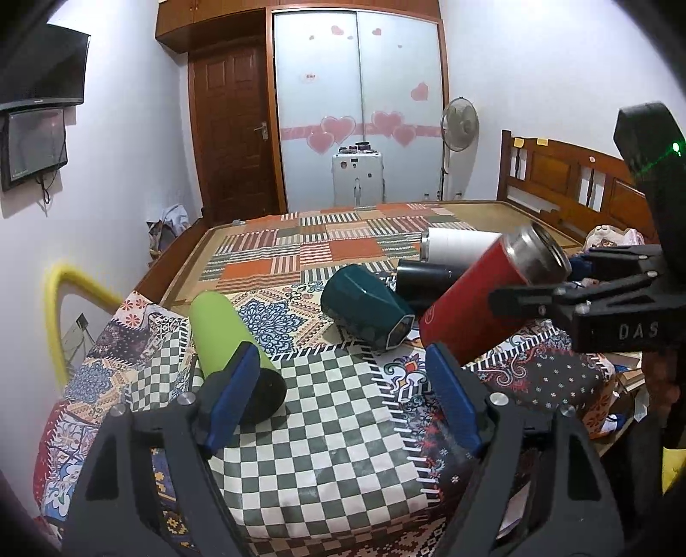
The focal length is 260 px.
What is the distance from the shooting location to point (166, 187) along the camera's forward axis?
1832mm

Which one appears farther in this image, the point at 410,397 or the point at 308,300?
the point at 308,300

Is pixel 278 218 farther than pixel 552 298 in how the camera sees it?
Yes

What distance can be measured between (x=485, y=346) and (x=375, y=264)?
2.280 ft

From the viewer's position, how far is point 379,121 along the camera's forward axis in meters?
1.956

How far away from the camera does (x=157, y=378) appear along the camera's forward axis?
0.875ft

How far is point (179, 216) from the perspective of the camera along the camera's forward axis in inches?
64.78

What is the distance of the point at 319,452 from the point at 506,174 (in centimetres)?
193.0

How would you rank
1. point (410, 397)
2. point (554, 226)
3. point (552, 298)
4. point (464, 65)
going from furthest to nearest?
point (464, 65)
point (554, 226)
point (410, 397)
point (552, 298)

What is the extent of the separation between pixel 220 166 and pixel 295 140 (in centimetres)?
102.5

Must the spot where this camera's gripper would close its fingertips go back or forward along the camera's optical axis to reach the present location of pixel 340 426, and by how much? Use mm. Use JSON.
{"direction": "forward", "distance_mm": 68}

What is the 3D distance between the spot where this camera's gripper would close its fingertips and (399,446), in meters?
0.120

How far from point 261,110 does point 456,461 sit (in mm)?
2881

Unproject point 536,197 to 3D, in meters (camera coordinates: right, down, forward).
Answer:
(1.203, -0.486, 1.267)

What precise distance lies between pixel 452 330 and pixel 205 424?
0.159 m

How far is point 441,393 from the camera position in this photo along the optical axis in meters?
0.091

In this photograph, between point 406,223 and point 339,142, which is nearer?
point 406,223

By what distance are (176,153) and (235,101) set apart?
791 mm

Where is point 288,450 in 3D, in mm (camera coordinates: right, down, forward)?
(-45, 144, 179)

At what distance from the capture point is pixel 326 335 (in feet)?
1.009

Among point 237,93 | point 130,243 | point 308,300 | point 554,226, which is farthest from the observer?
point 237,93

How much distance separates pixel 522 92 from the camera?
1084 mm

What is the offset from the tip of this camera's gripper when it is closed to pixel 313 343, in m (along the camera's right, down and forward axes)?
(-0.035, 0.044, 0.166)

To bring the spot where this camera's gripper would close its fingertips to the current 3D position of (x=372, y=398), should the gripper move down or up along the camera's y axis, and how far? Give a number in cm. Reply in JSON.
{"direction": "down", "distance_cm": 7.8}

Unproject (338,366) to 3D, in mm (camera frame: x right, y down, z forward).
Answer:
(-5, 94, 262)

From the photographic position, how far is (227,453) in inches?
6.73

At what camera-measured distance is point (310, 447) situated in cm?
18.1
